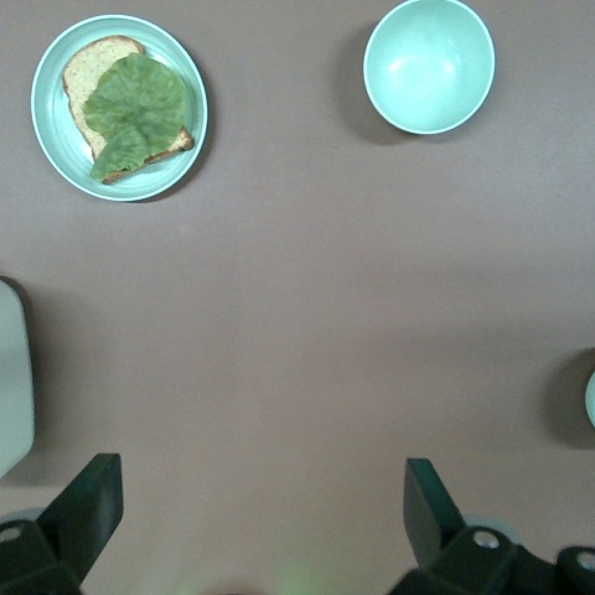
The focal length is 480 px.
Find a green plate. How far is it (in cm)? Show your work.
Position in the image: (62, 143)
Edges: (31, 107), (207, 107)
Size in the image = 207 − 31 = 176 px
Actual size ≈ 19.9 cm
Distance from the camera = focal length × actual size ÷ size in the image = 480 × 19.9 ÷ 176 = 54.3 cm
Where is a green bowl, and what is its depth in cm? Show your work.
Position in the image: (429, 55)
Edges: (363, 66), (493, 66)
Size in the image = 493 − 363 = 130 px
Actual size ≈ 13.6 cm
Distance from the camera = focal length × actual size ÷ size in the image = 480 × 13.6 ÷ 130 = 50.2 cm
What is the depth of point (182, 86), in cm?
52.1
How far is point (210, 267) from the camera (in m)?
0.589
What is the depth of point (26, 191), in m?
0.575
